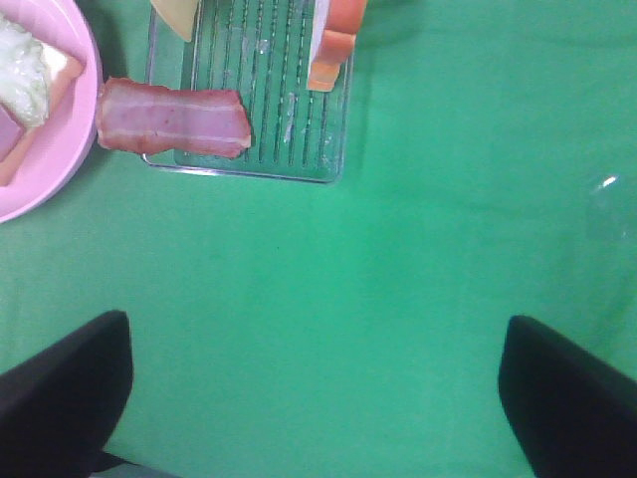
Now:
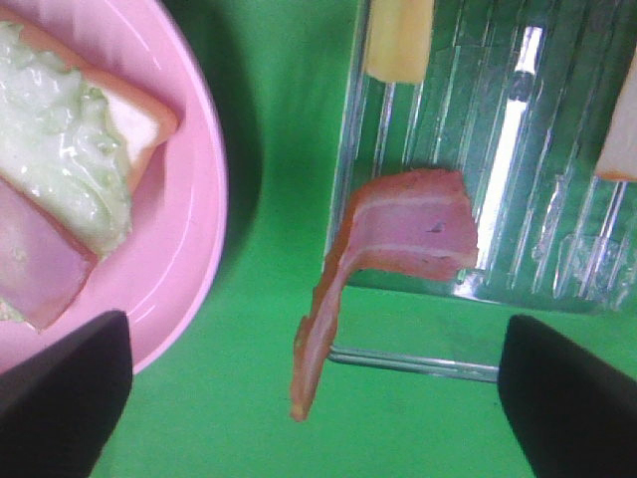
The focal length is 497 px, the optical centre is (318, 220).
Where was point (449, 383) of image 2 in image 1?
[243, 224]
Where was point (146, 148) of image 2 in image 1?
[60, 72]
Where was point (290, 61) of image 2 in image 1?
[145, 41]
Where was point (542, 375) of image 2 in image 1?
on the gripper
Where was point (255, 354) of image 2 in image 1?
[122, 210]
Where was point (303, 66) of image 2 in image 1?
[152, 43]
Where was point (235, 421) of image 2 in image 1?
[109, 261]
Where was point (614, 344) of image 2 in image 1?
[340, 194]
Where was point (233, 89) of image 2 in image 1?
[115, 56]
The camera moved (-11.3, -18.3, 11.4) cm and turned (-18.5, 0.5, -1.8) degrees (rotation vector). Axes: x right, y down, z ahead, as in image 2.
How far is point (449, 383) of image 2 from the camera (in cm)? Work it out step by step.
Match in image 1: (243, 224)
Lens distortion: small
With the camera's turn undone = (243, 224) rotated by (18.5, -0.5, 1.8) degrees = (237, 55)
Parallax in y = 55 - 383 = -328 px
Pixels from centre = 55 - 220 = -165 px
Depth = (focal length * move down - pixels from centre * move ahead) / parallax = (497 * (-18.3) - (-165) * 11.4) / (-328) = (-9095.1 - (-1881)) / (-328) = -7214.1 / (-328) = 22.0 cm
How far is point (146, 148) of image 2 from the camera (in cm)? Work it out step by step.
Match in image 1: (60, 72)
Lens distortion: small
With the camera's turn undone = (60, 72) rotated by (18.5, -0.5, 1.8) degrees = (17, -141)
Parallax in y = -141 - 148 = -289 px
Pixels from centre = -141 - 220 = -361 px
Depth = (focal length * move down - pixels from centre * move ahead) / parallax = (497 * (-18.3) - (-361) * 11.4) / (-289) = (-9095.1 - (-4115.4)) / (-289) = -4979.7 / (-289) = 17.2 cm
